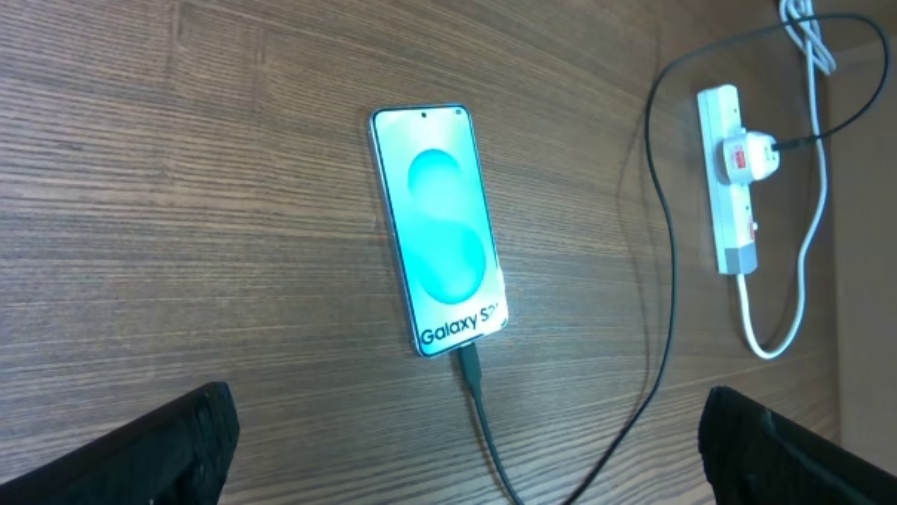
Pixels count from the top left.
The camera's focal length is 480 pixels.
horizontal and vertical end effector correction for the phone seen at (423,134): 3.1 cm to the left, 0.3 cm up
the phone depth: 28.4 cm
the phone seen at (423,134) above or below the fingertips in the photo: above
